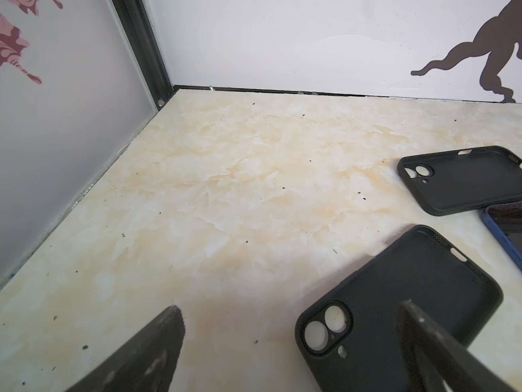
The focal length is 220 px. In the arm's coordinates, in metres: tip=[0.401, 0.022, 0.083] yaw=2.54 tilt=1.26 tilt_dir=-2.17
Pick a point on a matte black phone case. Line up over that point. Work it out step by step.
Matte black phone case: pixel (416, 271)
Where the gripper would land: (286, 361)
Error right in the picture ≈ 0.104 m
Error up in the picture ≈ 0.053 m
Picture right, in the arm's axes = (cos(yaw), sin(yaw)) = (cos(2.54), sin(2.54)) = (-0.824, 0.566)
Picture up, in the arm's axes = (-sin(yaw), cos(yaw)) = (-0.566, -0.824)
Move = error right × picture right + error up × picture up = 0.104 × (-0.824, 0.566) + 0.053 × (-0.566, -0.824) = (-0.116, 0.015) m
Goal = tip + move = (0.401, 0.022) + (-0.116, 0.015) = (0.285, 0.037) m
Length of the move = √((-0.116)² + 0.015²) = 0.117 m
Lined up before moving (within 0.02 m)? 0.117 ≥ 0.02, so no
